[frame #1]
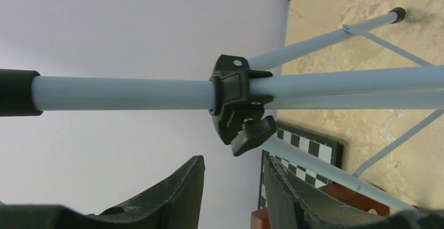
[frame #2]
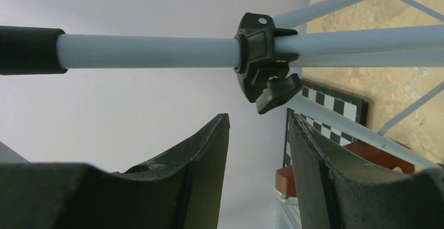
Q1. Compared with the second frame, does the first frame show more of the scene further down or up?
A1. up

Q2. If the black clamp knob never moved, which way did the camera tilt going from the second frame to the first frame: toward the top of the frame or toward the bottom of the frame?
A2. toward the top of the frame

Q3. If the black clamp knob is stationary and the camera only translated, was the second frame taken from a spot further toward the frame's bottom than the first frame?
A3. yes

